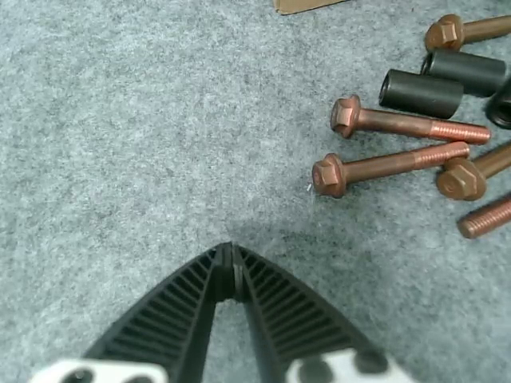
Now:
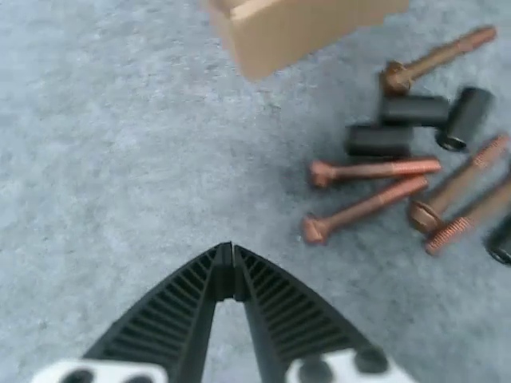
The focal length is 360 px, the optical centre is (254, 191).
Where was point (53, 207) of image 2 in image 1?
[11, 97]
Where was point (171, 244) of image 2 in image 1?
[146, 166]
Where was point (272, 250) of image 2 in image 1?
[271, 197]
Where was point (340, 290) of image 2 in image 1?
[348, 258]
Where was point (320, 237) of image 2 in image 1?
[338, 182]
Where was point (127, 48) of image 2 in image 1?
out of view
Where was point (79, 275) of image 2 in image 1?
[17, 180]
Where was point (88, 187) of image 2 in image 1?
[61, 82]
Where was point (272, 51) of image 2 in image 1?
out of view
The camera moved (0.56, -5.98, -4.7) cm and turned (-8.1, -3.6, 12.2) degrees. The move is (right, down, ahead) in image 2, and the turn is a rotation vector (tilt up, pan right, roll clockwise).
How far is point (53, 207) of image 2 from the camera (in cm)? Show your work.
In image 1: (11, 97)
Lens distortion: small
Without the rotation = (11, 97) rotated by (8.1, 3.6, -12.2) degrees = (15, 98)
Disparity in y = 98 - 207 = -109 px
Pixels from centre = 98 - 191 = -93 px
Depth = (focal length * move down - pixels from centre * move ahead) / disparity = (360 * (-5.98) - (-93) * (-4.7)) / (-109) = (-2152.8 - 437.1) / (-109) = -2589.9 / (-109) = 23.8 cm
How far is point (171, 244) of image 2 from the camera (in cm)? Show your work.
In image 1: (146, 166)
Lens distortion: small
Without the rotation = (146, 166) rotated by (8.1, 3.6, -12.2) degrees = (160, 136)
Disparity in y = 136 - 244 = -108 px
Pixels from centre = 136 - 191 = -55 px
Depth = (focal length * move down - pixels from centre * move ahead) / disparity = (360 * (-5.98) - (-55) * (-4.7)) / (-108) = (-2152.8 - 258.5) / (-108) = -2411.3 / (-108) = 22.3 cm
